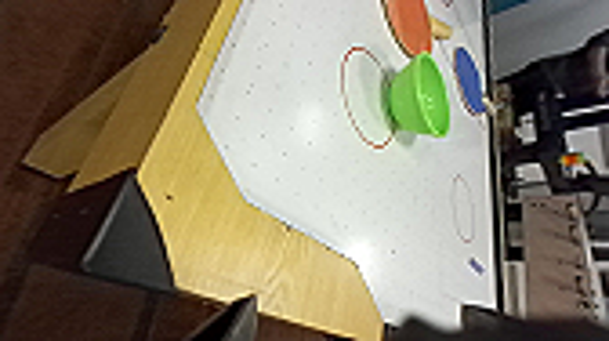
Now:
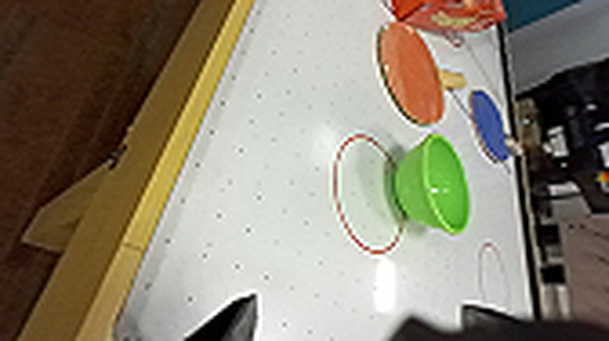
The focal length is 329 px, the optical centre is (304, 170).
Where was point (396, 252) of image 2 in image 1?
[388, 151]
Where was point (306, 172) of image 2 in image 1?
[321, 61]
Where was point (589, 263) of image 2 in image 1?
[545, 237]
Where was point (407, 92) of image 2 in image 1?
[403, 24]
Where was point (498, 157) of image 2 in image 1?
[476, 110]
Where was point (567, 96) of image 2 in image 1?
[539, 82]
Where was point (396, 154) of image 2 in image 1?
[390, 75]
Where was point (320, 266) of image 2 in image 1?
[329, 137]
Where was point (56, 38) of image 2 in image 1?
out of view
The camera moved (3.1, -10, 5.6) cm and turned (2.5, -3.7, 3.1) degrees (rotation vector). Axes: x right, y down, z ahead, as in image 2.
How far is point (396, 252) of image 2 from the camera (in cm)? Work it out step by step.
Same point in image 1: (388, 151)
Lens distortion: small
Without the rotation = (388, 151) rotated by (-2.5, 3.7, -3.1) degrees = (410, 160)
Disparity in y = 160 - 252 = -92 px
Pixels from centre = 160 - 170 = -10 px
Depth = (focal length × move down - pixels from centre × move ahead) / disparity = (329 × (-10) - (-10) × 5.6) / (-92) = (-3290 - (-56)) / (-92) = -3234 / (-92) = 35.2 cm
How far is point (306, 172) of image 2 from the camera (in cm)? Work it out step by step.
Same point in image 1: (321, 61)
Lens distortion: small
Without the rotation = (321, 61) rotated by (-2.5, 3.7, -3.1) degrees = (337, 75)
Disparity in y = 75 - 172 = -97 px
Pixels from centre = 75 - 170 = -95 px
Depth = (focal length × move down - pixels from centre × move ahead) / disparity = (329 × (-10) - (-95) × 5.6) / (-97) = (-3290 - (-532)) / (-97) = -2758 / (-97) = 28.4 cm
